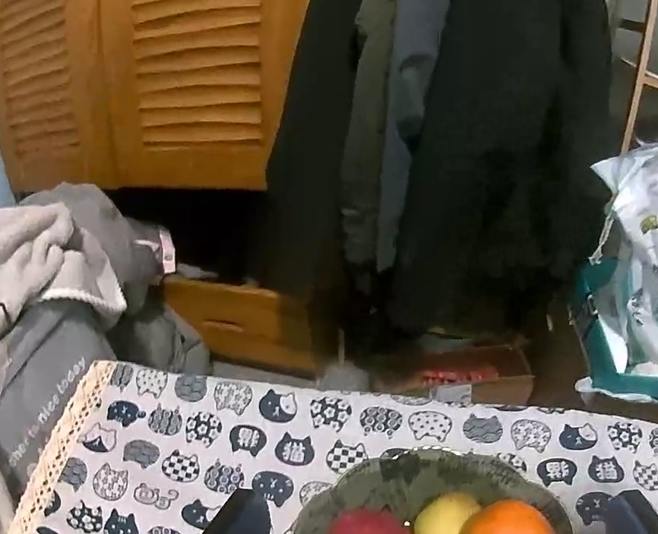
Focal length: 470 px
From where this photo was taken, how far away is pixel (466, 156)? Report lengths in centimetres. roughly 50 centimetres
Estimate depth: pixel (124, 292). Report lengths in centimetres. roughly 74 centimetres
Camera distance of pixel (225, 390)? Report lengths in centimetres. roughly 47 centimetres
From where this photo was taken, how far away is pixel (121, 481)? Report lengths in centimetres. roughly 39 centimetres
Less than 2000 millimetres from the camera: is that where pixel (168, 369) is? yes
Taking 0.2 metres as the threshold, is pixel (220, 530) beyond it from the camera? no
